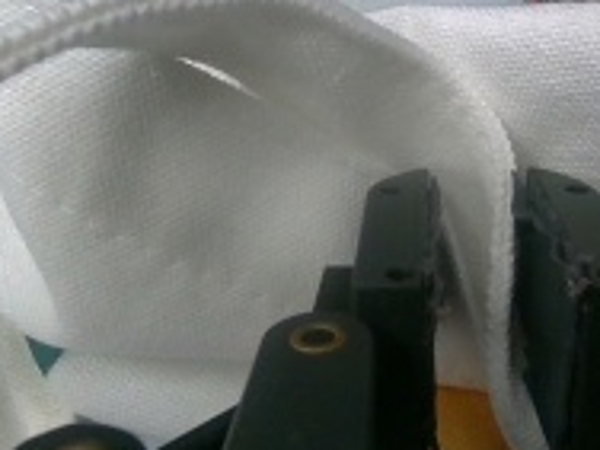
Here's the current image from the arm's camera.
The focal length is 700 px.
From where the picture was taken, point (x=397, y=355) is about 3 inches away.
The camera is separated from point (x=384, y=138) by 4 inches.
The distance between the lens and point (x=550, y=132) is 3 inches.
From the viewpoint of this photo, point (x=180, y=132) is 4 inches away.
